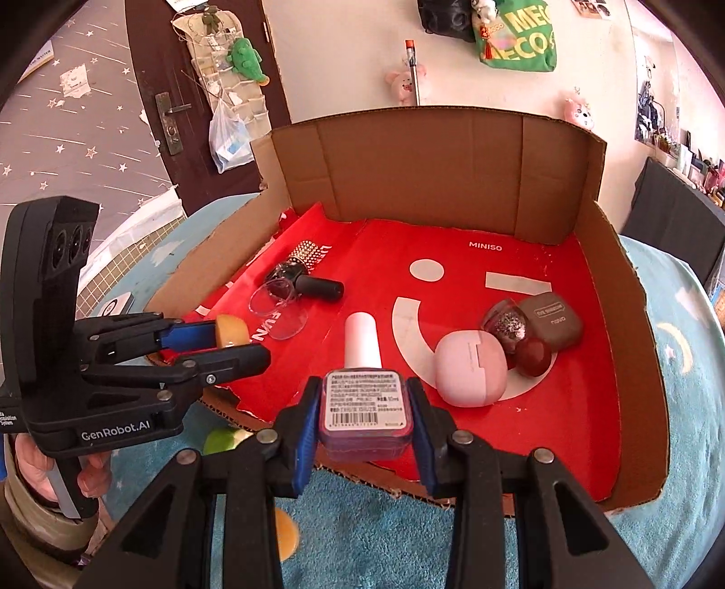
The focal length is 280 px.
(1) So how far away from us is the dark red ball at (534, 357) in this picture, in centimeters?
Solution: ~14.8 centimeters
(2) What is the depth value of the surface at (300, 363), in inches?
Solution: ~7.8 inches
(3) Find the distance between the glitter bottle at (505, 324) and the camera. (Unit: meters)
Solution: ~0.164 meters
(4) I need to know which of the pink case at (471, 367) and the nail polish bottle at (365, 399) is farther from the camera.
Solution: The pink case
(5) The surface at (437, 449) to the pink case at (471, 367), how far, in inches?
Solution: ~3.4 inches
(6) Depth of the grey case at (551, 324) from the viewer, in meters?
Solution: ~0.161 meters
